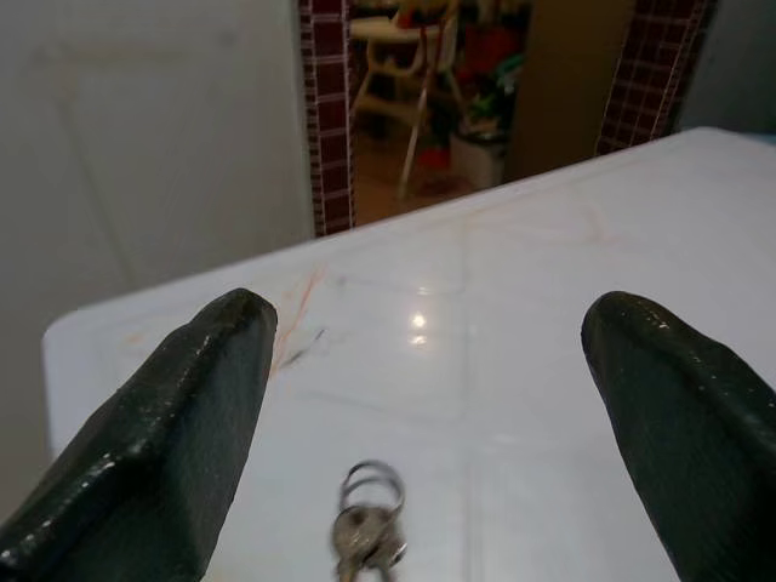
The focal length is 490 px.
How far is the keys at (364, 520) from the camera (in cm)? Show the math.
Actual size ≈ 2.7 cm
Edges: (335, 520), (398, 520)
Size in the image = 398 − 335 = 63 px
Depth = focal length × actual size / size in the image = 490 × 2.7 / 63 = 21.0 cm
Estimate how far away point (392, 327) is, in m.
0.32
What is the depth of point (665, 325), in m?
0.08
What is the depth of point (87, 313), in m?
0.32
